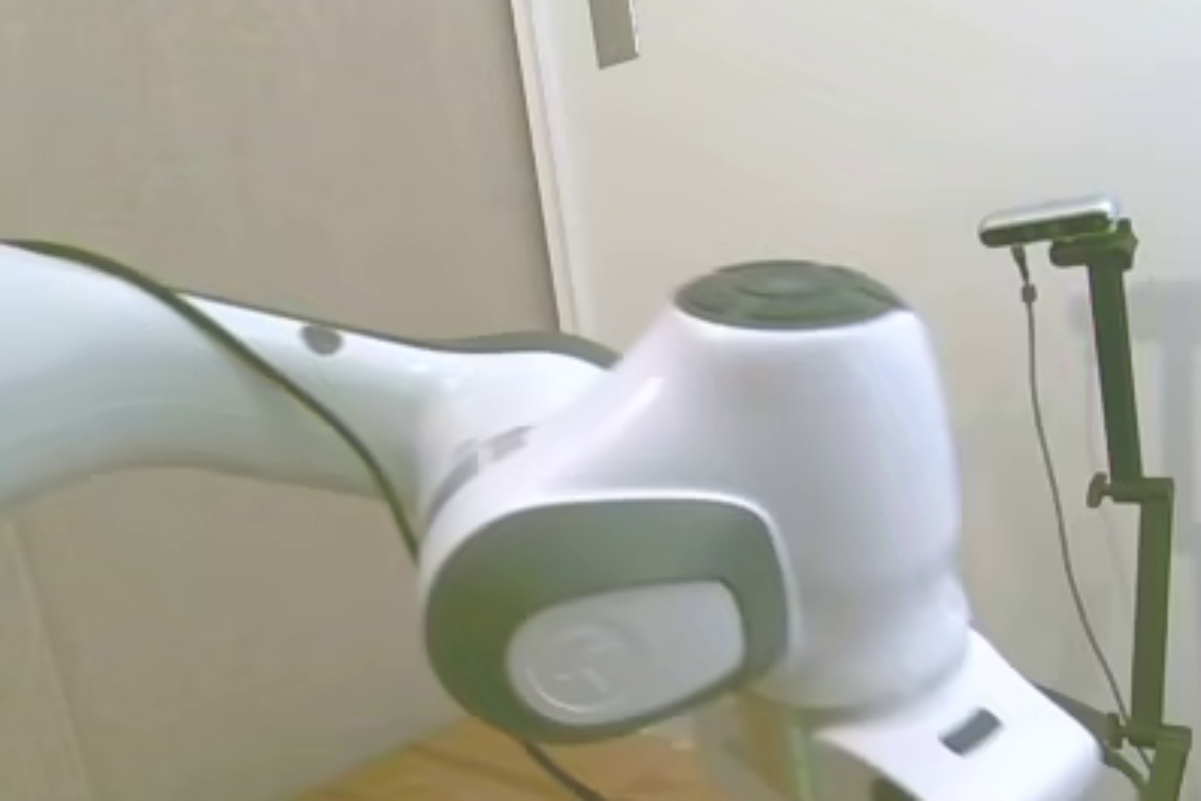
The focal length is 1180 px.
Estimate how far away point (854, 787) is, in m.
0.40
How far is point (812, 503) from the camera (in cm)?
34.6
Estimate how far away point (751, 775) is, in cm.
50.2
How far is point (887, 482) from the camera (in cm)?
34.5
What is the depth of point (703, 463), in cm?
34.2
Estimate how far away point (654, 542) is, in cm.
33.6
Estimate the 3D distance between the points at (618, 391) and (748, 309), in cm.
4.7
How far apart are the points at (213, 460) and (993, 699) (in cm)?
28.6
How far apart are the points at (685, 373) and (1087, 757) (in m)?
0.18
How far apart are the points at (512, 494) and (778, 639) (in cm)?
9.0
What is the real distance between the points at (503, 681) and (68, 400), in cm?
15.5
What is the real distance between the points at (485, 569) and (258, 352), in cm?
13.3
